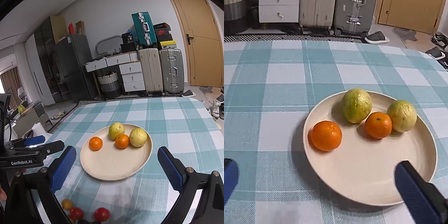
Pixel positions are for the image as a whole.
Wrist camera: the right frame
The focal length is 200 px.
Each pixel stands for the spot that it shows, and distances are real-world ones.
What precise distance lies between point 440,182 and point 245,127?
0.342 meters

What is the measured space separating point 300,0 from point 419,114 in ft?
5.183

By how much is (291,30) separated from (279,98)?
160.3cm

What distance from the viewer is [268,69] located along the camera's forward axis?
1.397 ft

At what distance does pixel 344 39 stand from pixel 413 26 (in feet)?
4.157

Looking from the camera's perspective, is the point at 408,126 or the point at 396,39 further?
the point at 396,39

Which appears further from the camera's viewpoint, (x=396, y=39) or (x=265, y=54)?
(x=396, y=39)

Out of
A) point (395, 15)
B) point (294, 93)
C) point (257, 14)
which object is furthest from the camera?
point (395, 15)

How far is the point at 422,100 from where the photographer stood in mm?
424

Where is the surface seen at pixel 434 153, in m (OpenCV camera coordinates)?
(0.161, 0.067, 0.283)

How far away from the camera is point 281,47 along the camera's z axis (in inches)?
19.99

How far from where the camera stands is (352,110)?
0.312 metres

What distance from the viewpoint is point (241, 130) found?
29.3 centimetres

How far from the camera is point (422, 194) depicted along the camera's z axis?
83 millimetres

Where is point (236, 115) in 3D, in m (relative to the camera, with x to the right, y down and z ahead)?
(-0.174, 0.007, 0.313)

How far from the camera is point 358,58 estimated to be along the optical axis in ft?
1.693

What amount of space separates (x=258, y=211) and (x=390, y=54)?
0.538 meters

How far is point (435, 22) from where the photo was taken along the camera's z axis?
7.585ft

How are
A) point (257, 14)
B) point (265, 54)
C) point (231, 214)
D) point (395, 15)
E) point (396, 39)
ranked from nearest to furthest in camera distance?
point (231, 214) → point (265, 54) → point (257, 14) → point (396, 39) → point (395, 15)

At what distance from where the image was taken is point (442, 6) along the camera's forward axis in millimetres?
2123

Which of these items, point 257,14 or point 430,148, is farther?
point 257,14

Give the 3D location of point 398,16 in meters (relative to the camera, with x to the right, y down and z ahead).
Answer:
(0.843, -1.223, 2.238)

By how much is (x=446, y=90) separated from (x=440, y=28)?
2.527 meters
